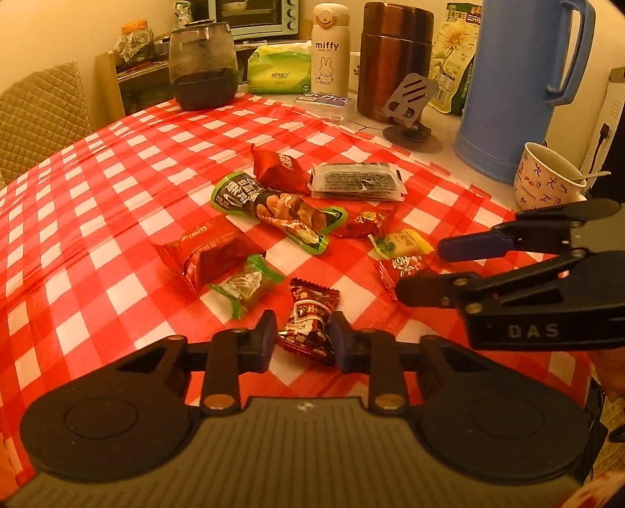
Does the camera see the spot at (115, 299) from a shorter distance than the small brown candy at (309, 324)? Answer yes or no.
No
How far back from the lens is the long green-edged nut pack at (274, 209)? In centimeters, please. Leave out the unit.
22
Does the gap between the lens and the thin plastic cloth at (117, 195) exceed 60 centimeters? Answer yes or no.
No
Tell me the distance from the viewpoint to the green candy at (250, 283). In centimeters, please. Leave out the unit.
18
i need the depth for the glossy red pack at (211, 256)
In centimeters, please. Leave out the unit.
18
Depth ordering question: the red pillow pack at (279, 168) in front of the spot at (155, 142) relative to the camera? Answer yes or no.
Yes
